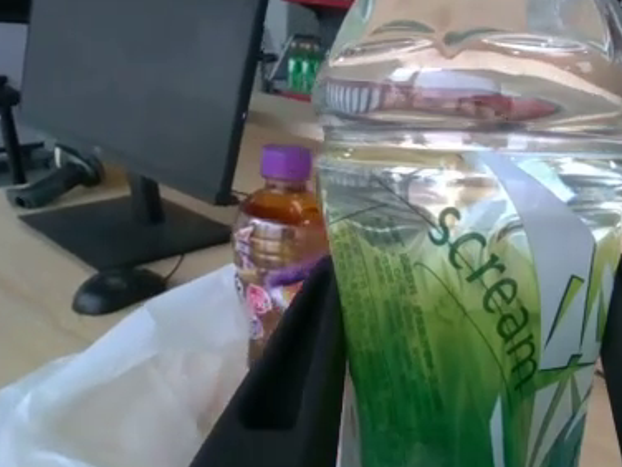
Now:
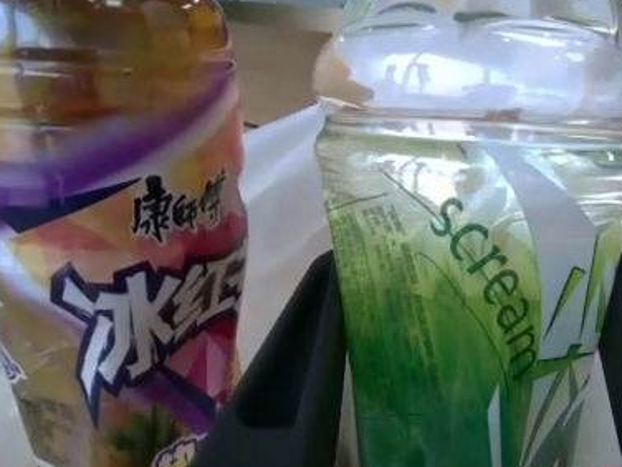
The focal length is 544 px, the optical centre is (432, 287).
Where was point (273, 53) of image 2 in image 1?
[254, 136]
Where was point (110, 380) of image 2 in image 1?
hidden
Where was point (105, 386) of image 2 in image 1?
hidden
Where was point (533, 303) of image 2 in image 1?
moved
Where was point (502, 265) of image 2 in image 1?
moved
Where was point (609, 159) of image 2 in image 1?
moved
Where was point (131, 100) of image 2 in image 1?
[320, 251]
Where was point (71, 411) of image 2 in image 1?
hidden
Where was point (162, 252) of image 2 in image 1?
hidden
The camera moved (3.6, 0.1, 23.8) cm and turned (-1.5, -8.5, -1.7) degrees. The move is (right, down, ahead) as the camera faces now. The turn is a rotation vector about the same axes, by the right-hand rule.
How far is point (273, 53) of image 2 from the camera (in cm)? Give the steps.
In image 1: (254, 136)
Lens distortion: small
Without the rotation = (254, 136) rotated by (1.5, 8.5, 1.7) degrees = (343, 122)
Parallax in x = 343 − 273 = 70 px
Pixels from centre = 343 − 432 = -89 px
Depth = (focal length × move right − pixels from centre × move ahead) ÷ parallax = (544 × 3.6 − (-89) × 23.8) ÷ 70 = (1958.4 − (-2118.2)) ÷ 70 = 4076.6 ÷ 70 = 58.2 cm
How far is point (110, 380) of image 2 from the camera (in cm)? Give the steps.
In image 1: hidden, so can't triangulate
Depth ≈ 11.6 cm
